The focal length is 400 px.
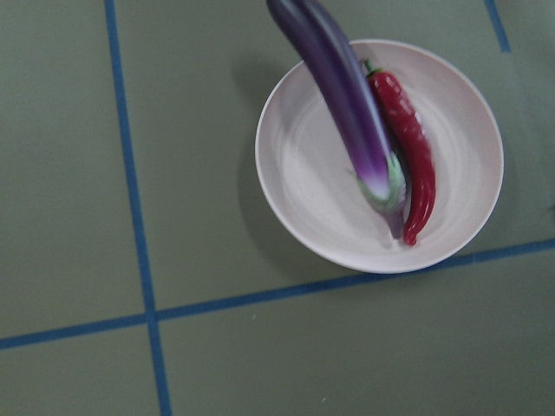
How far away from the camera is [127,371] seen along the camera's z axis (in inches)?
14.25

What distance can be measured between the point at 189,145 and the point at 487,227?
0.301m

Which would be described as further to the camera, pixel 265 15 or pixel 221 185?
pixel 265 15

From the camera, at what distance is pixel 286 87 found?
38.1 cm

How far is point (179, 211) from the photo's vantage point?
38.8 cm

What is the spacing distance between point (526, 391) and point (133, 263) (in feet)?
1.245

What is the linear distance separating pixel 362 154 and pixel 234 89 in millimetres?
151

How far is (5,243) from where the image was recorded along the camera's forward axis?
38.1 centimetres

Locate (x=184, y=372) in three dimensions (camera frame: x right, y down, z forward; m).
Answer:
(-0.084, 0.146, 0.363)

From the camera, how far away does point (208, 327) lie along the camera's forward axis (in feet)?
1.213

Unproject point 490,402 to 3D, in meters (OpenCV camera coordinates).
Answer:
(0.191, 0.173, 0.361)

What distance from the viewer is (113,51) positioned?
41.8cm

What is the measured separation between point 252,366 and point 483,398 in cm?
21.0

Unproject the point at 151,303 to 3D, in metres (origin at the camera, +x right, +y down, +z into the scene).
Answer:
(-0.117, 0.086, 0.373)

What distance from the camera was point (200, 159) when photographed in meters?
0.398

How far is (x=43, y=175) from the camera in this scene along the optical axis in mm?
393

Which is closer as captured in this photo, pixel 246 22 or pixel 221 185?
pixel 221 185

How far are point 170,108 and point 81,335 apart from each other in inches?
9.12

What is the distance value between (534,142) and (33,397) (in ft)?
1.749

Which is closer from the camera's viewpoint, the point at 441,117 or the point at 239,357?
the point at 239,357

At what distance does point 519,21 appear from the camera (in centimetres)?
42.9
